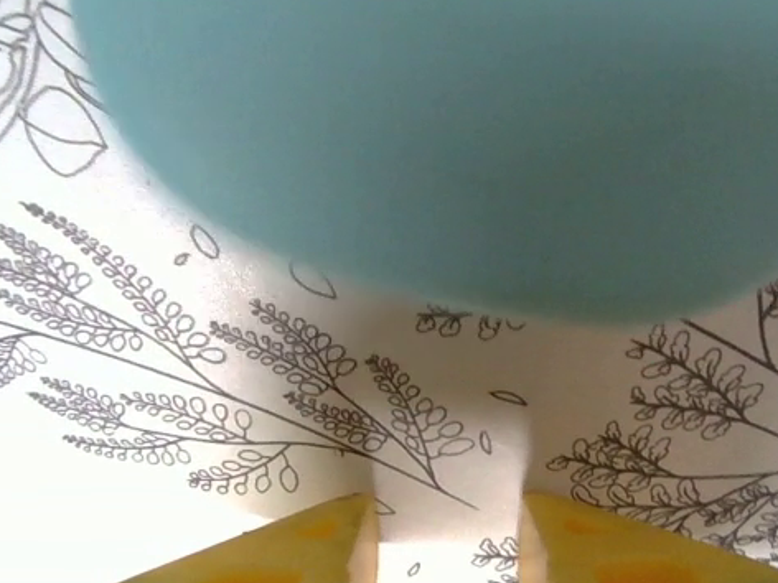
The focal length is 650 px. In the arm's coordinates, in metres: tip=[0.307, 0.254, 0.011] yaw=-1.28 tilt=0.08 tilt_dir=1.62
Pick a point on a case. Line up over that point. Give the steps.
Case: at (498, 81)
Going straight down, the gripper lands at: (446, 521)
Error right in the picture ≈ 0.007 m
Error up in the picture ≈ 0.063 m
Picture right, in the arm's axes = (cos(yaw), sin(yaw)) = (cos(-1.28), sin(-1.28)) = (0.287, -0.958)
Picture up, in the arm's axes = (-sin(yaw), cos(yaw)) = (0.958, 0.287)
Move = error right * picture right + error up * picture up = 0.007 * (0.287, -0.958) + 0.063 * (0.958, 0.287) = (0.062, 0.011) m
Goal = tip + move = (0.307, 0.254) + (0.062, 0.011) = (0.369, 0.265) m
Length of the move = sqrt(0.062^2 + 0.011^2) = 0.063 m
Lined up already (within 0.02 m)? 0.063 >= 0.02, so no
